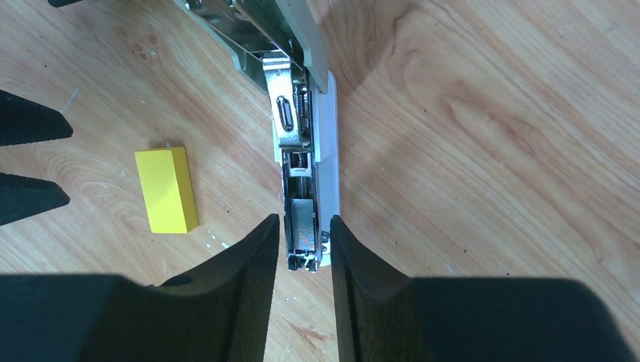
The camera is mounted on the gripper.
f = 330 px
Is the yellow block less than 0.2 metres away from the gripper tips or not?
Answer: yes
